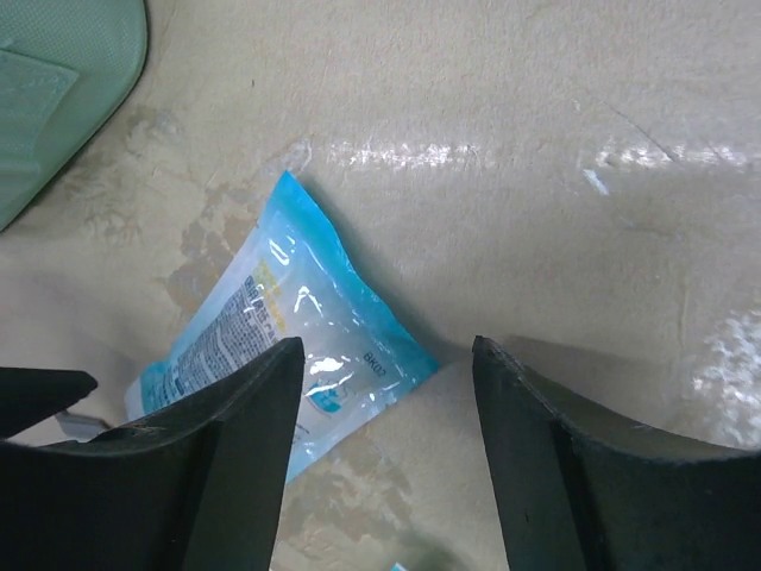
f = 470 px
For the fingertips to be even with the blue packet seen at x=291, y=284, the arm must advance 0.04 meters.
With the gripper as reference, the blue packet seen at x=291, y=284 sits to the left.
